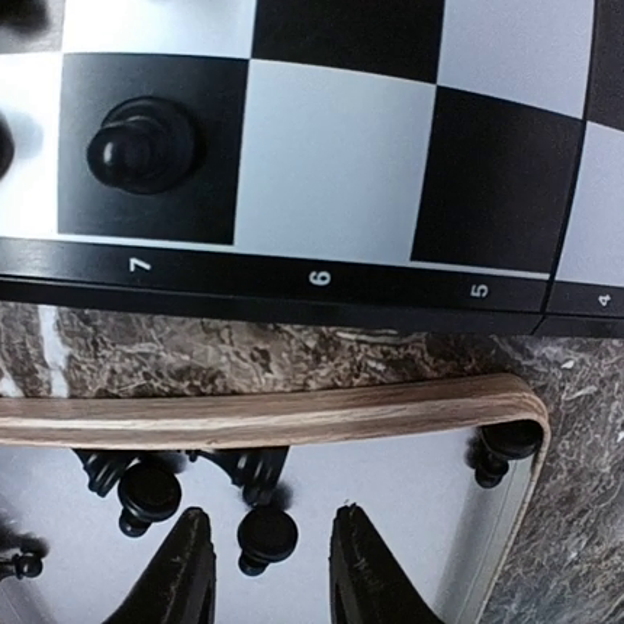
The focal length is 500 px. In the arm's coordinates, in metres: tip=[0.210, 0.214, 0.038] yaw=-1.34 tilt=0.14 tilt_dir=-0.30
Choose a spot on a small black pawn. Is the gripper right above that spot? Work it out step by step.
Small black pawn: pixel (266, 536)
Where the gripper would land: (268, 490)
Gap right in the picture ≈ -0.001 m
Gap up in the picture ≈ -0.020 m
Picture right, in the arm's axes = (cos(yaw), sin(yaw)) = (cos(-1.34), sin(-1.34)) = (0.229, -0.973)
Picture up, in the arm's axes = (-sin(yaw), cos(yaw)) = (0.973, 0.229)
Move = gap right × picture right + gap up × picture up = -0.001 × (0.229, -0.973) + (-0.020) × (0.973, 0.229) = (-0.020, -0.004) m
Goal = tip + move = (0.210, 0.214) + (-0.020, -0.004) = (0.190, 0.210) m
Distance to move = √((-0.020)² + (-0.004)²) = 0.02040 m
Lined up (within 0.02 m)? 0.02040 ≥ 0.02, so no
